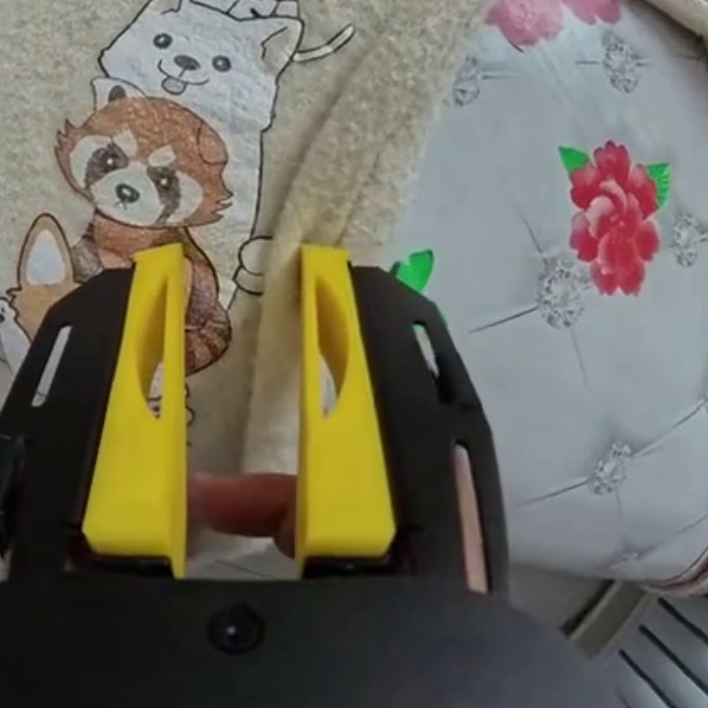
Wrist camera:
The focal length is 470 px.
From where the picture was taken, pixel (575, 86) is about 10.2 in away.
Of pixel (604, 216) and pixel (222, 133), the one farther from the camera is pixel (604, 216).
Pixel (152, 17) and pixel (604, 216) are 11.4 in apart.
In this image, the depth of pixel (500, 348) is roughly 10.8 in.
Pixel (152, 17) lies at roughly 6.7 in from the camera.
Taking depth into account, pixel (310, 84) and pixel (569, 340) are 8.4 in apart.
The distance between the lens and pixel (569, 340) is 11.4 in.
